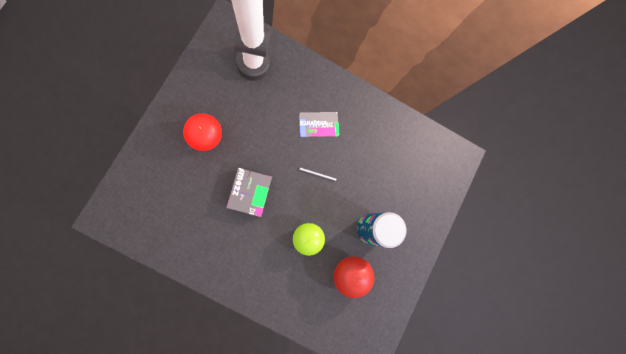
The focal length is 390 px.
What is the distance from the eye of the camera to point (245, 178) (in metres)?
0.785

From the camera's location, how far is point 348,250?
829 millimetres

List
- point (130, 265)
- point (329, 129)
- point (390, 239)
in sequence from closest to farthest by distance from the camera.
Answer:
point (390, 239)
point (329, 129)
point (130, 265)

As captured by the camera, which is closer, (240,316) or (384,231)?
(384,231)

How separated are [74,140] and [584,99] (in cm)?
215.0

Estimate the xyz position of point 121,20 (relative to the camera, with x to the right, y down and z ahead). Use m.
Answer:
(-0.740, -0.606, 1.495)

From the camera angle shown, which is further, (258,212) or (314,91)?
(314,91)

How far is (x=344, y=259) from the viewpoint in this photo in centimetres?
78.1

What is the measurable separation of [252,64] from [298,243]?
37.3 cm

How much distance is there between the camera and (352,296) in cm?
76.4

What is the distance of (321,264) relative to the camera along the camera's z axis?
81.7 cm

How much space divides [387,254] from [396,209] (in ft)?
0.335

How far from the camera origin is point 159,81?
1.490 meters

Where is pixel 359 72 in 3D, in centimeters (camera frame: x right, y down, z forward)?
(18.6, -42.1, 155.9)

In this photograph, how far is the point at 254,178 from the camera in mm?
788

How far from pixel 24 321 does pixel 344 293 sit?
1226 mm

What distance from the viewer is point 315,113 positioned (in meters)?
0.851
